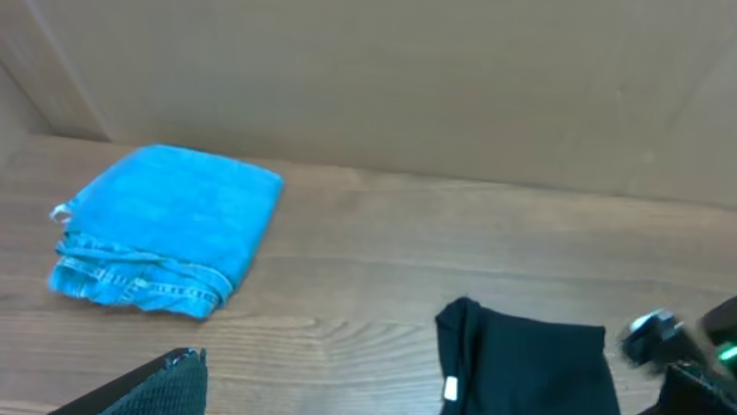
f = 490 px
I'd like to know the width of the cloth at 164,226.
28.4 centimeters

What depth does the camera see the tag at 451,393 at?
58.4 centimeters

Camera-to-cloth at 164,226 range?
61.3 centimeters

